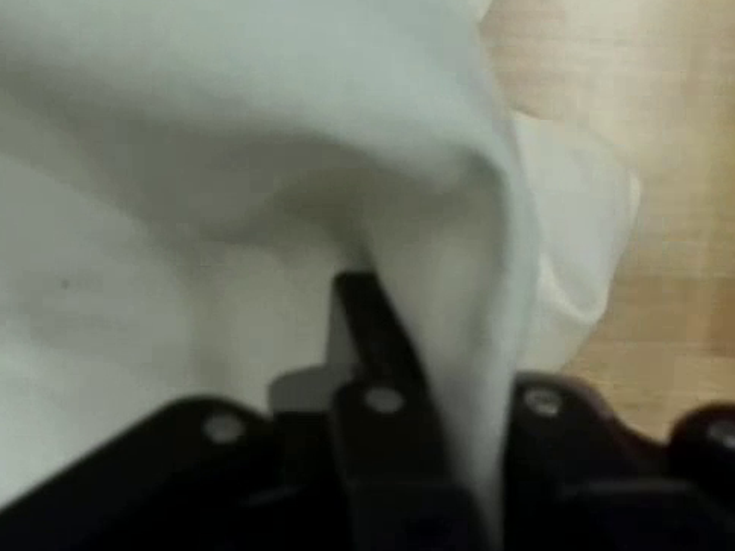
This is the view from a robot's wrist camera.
1. Camera-wise, the spot at pixel x=552, y=474 or the spot at pixel x=729, y=179, which is closer?
the spot at pixel x=552, y=474
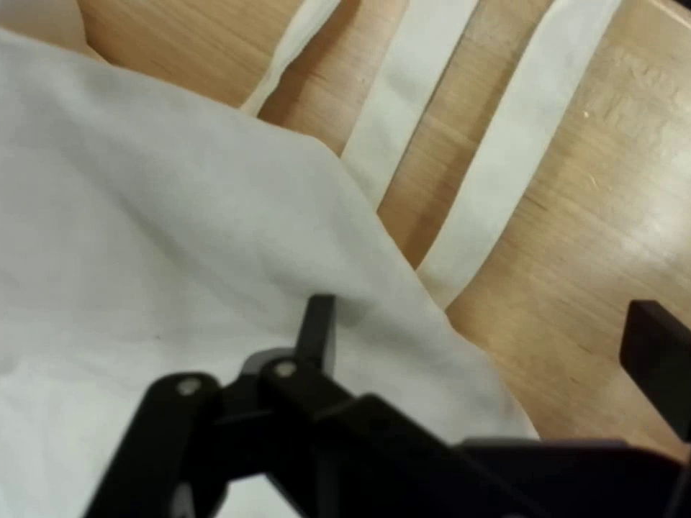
2. Camera-wise, the spot at pixel x=290, y=340 or the spot at pixel x=666, y=201, which is closer?
the spot at pixel x=290, y=340
